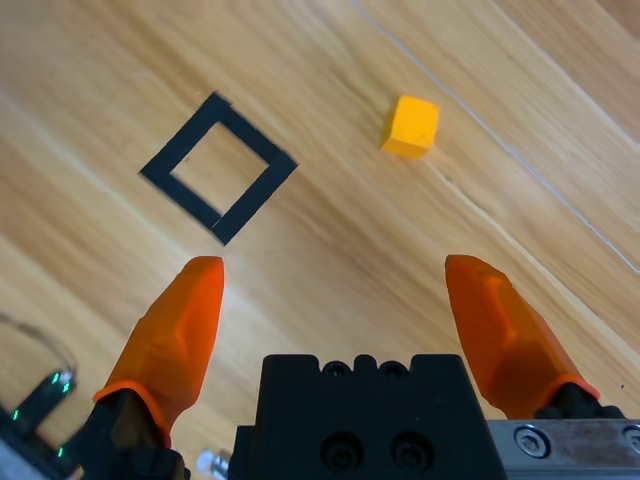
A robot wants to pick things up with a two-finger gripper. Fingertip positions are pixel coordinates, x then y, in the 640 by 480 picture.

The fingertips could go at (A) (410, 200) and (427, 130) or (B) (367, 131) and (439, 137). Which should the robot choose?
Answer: B

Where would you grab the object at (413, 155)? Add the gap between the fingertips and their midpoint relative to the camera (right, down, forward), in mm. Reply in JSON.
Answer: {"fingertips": [[396, 173], [412, 91]], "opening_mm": 81, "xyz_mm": [80, -109, 369]}

